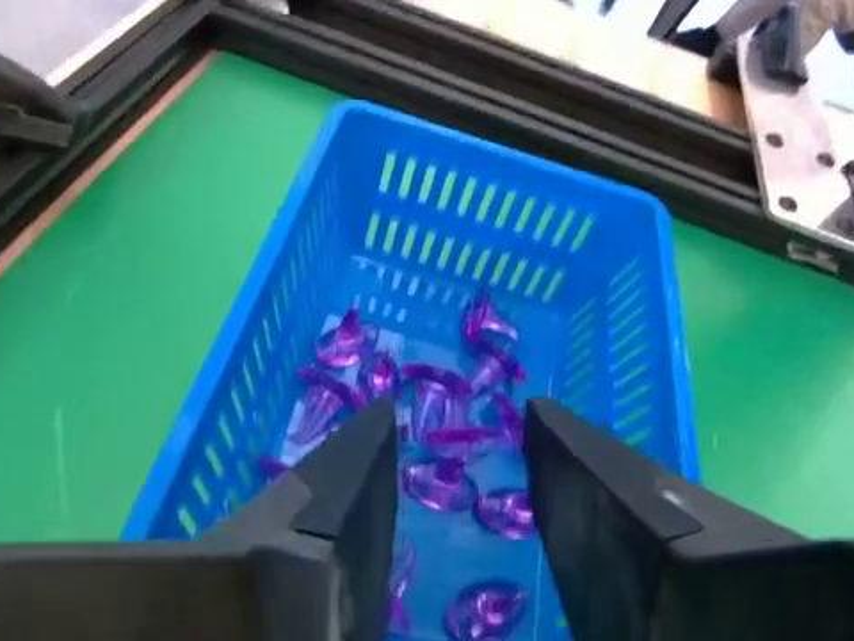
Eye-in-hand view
How far is the blue tray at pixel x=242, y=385 laterally from where the fingertips are?
Left 4.7 cm

